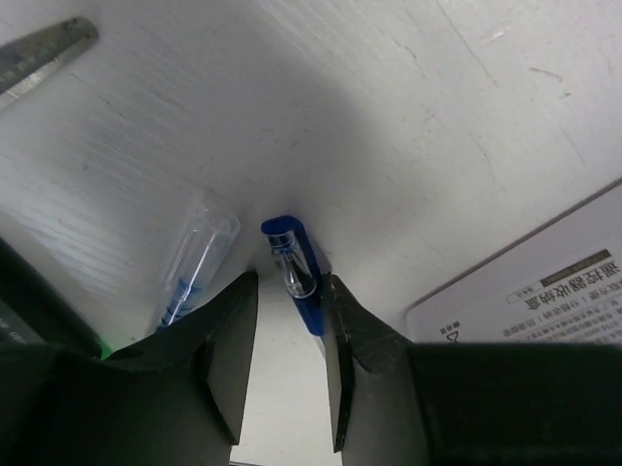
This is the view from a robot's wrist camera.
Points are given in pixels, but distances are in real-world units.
distance from the spot at (204, 325) to the spot at (351, 234): 64 mm.
est. distance the spot at (445, 372) to the spot at (395, 145): 89 mm.
the spot at (350, 156)-the spot at (204, 325) closer to camera: The spot at (204, 325).
depth of the spot at (209, 54): 90 mm.
depth separation the spot at (445, 372) to the spot at (395, 145): 80 mm.
the spot at (209, 54) distance from the spot at (350, 156): 46 mm.
depth diff the spot at (351, 234) - the spot at (209, 348): 59 mm.
